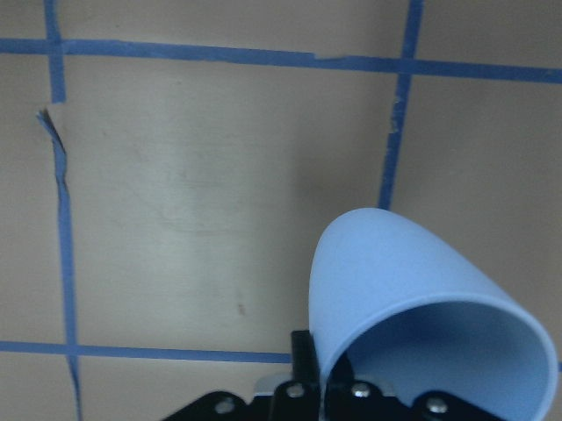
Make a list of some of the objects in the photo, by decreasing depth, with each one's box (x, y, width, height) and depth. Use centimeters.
1. blue tape: [79, 346, 212, 17]; 34.5 cm
2. blue tape: [0, 341, 68, 14]; 33.8 cm
3. blue tape: [38, 111, 45, 310]; 30.8 cm
4. blue tape: [400, 60, 162, 24]; 28.4 cm
5. blue tape: [63, 39, 337, 34]; 27.5 cm
6. blue tape: [378, 0, 45, 210]; 27.5 cm
7. blue tape: [0, 38, 48, 16]; 27.3 cm
8. blue tape: [44, 0, 22, 103]; 27.2 cm

